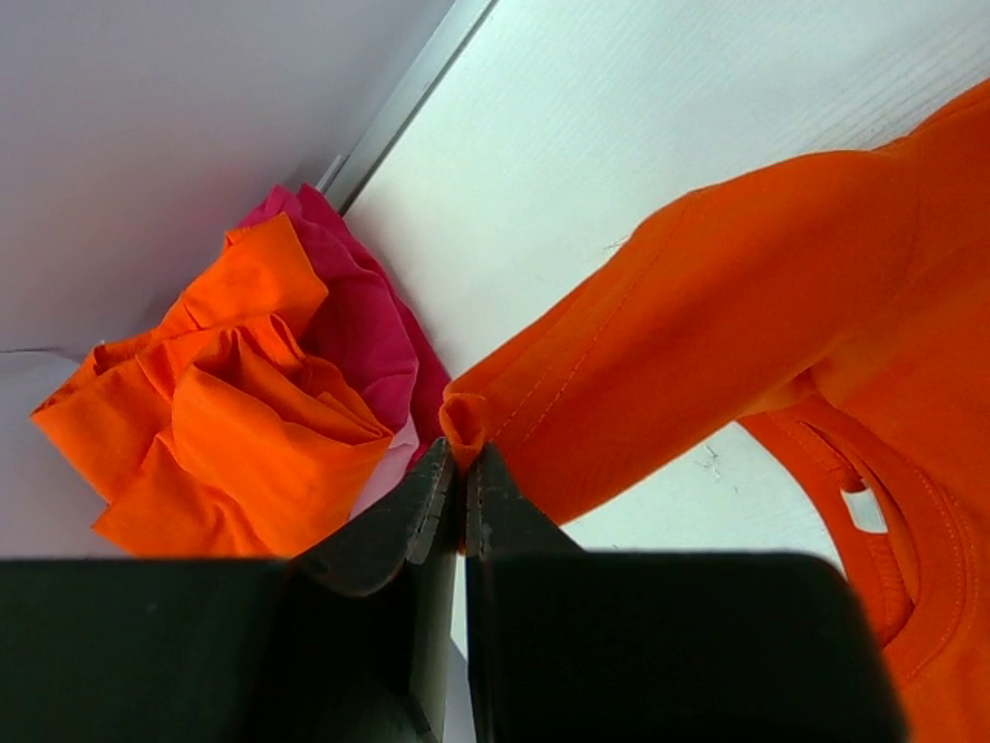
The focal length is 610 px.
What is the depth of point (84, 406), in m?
0.38
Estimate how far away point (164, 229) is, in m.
0.39
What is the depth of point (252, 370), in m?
0.34
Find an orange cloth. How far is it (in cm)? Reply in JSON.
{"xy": [225, 441], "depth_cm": 35.5}
